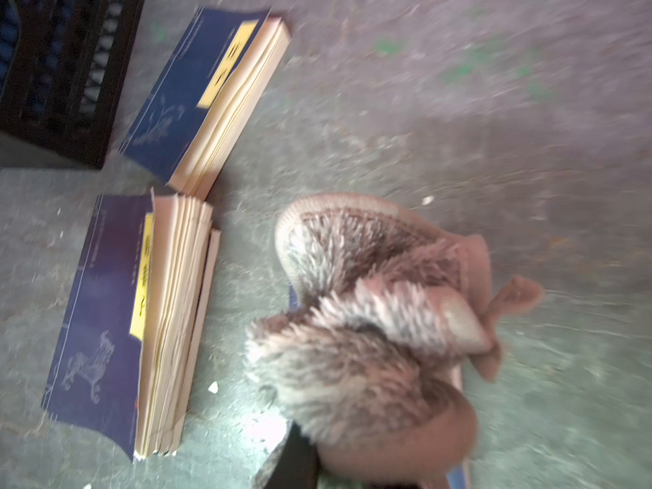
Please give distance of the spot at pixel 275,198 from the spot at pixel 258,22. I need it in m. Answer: roughly 0.178 meters
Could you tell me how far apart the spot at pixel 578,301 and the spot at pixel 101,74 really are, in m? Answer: roughly 0.535 meters
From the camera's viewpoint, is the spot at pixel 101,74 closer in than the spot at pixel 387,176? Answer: no
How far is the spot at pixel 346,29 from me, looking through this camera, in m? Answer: roughly 0.280 meters
